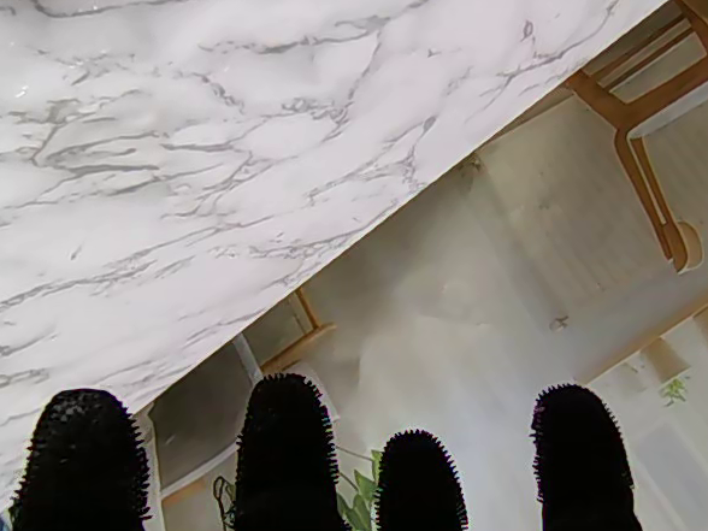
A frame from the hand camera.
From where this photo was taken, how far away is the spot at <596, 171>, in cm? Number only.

64.3

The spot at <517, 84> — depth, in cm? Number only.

38.8

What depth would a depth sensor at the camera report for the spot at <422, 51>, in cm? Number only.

29.2

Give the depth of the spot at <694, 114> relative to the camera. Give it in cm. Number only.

62.2

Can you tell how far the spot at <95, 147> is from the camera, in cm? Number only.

23.3

